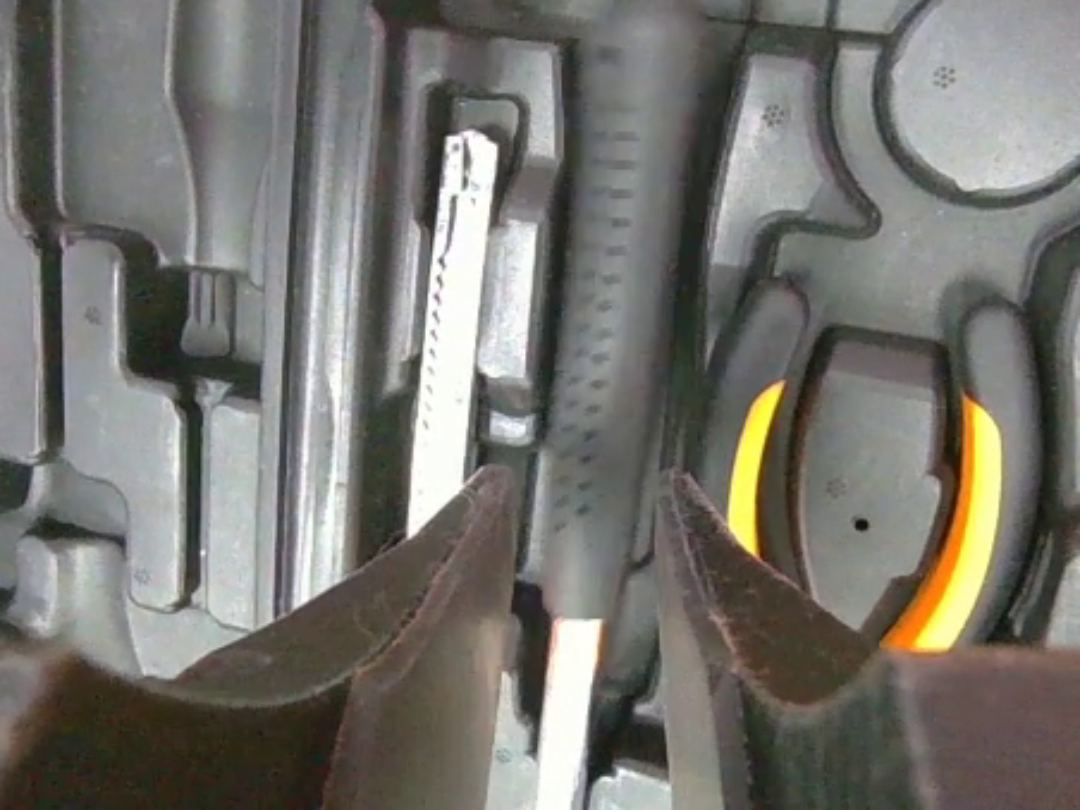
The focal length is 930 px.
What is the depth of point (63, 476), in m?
0.220
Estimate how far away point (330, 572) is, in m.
0.178
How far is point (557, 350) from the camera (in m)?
0.166
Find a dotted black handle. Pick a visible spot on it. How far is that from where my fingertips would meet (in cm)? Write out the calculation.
Where the fingertips would meet: at (583, 496), depth ≈ 14.9 cm
Dotted black handle: at (639, 56), depth ≈ 14.6 cm
Ahead = object depth − fingertip depth = 14.6 − 14.9 = -0.3 cm
Right of the fingertips ≈ 0.9 cm
Down from the fingertips ≈ -7.0 cm
Straight-line distance = √(ahead² + right² + down²) = √((-0.3)² + 0.9² + (-7.0)²) = 7.1 cm
